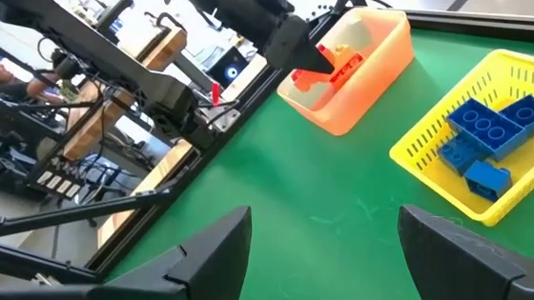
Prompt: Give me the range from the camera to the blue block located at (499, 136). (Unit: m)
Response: about 0.280 m

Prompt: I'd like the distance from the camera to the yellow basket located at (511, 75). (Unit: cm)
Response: about 30.9 cm

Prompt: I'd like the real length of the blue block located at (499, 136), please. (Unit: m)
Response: about 0.066 m

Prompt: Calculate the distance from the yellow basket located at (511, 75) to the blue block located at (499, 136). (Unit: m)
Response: about 0.078 m

